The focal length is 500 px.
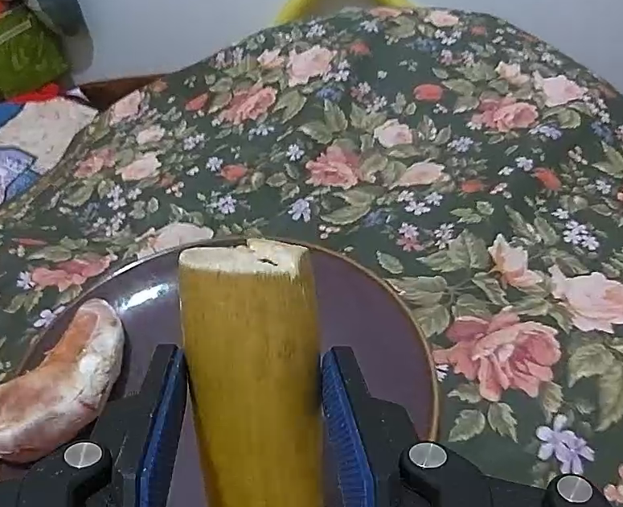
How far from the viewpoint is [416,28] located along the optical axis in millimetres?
510

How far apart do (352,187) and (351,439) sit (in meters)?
0.300

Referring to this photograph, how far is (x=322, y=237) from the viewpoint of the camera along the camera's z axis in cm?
33.2

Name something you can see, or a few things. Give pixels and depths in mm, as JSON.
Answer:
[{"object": "bedspread", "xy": [505, 208], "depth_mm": 299}, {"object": "dark purple plate", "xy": [367, 319], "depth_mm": 220}, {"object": "pink pomelo wedge", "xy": [46, 399], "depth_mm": 189}]

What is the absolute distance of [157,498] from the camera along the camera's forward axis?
0.240 feet

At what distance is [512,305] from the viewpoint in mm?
247

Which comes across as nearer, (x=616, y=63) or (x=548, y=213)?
(x=548, y=213)

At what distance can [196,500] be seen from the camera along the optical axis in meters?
0.171

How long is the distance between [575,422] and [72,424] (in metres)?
0.213

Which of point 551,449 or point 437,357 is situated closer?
point 551,449

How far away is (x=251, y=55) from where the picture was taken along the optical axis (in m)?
0.536

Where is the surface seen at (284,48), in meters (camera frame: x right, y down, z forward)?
(-0.025, -0.226, 0.519)

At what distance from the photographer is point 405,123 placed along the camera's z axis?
1.394 feet

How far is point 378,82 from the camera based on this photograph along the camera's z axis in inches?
18.07

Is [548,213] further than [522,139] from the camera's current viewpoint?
No

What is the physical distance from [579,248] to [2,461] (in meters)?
0.332

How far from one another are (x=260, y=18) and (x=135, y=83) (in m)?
0.631

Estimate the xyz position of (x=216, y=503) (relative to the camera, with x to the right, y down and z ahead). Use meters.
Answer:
(-0.022, 0.061, 0.109)
